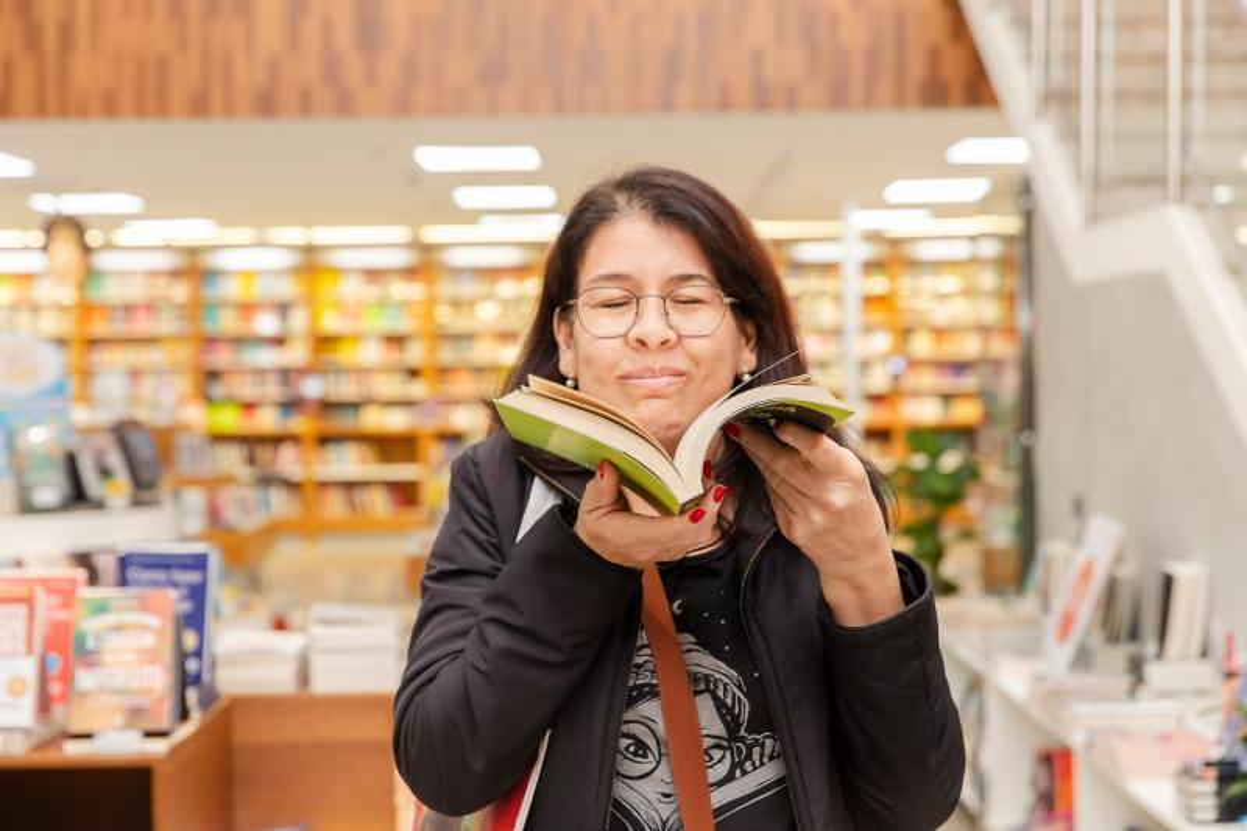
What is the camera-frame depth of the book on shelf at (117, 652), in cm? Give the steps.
Edge pixels: (124, 588), (124, 730)
True size across the view ≈ 25.7 cm
Size in the image = 730 - 588 = 142 px
Focal length ≈ 1300 px
Distance from the camera = focal length · true size / size in the image = 1300 · 25.7 / 142 = 235.3 cm
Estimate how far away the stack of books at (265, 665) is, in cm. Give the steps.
Edge pixels: (214, 661), (306, 661)
True size across the view ≈ 19.6 cm
Size in the image = 306 - 214 = 92 px
Distance from the camera = focal length · true size / size in the image = 1300 · 19.6 / 92 = 277.0 cm
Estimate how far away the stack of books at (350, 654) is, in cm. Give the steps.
Edge pixels: (306, 648), (405, 648)
True size across the view ≈ 21.2 cm
Size in the image = 405 - 306 = 99 px
Distance from the camera = focal length · true size / size in the image = 1300 · 21.2 / 99 = 278.4 cm
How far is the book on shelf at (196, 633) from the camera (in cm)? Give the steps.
Edge pixels: (191, 543), (191, 713)
True size across the view ≈ 32.9 cm
Size in the image = 713 - 543 = 170 px
Distance from the camera = focal length · true size / size in the image = 1300 · 32.9 / 170 = 251.6 cm
